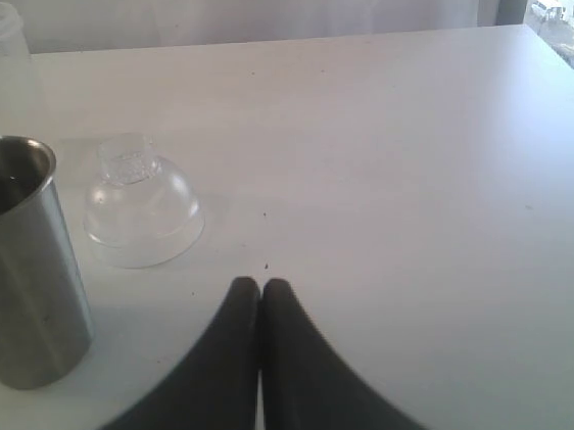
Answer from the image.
(1) What's the forward offset of the tapered steel tumbler at 5,268 from the fingertips along the tool axis?
[a] 10.8cm
[b] 23.0cm
[c] 15.8cm
[d] 33.6cm
Solution: a
(2) Test item: indicate whether the tapered steel tumbler at 5,268 is located left or right of the gripper.
[a] left
[b] right
Solution: a
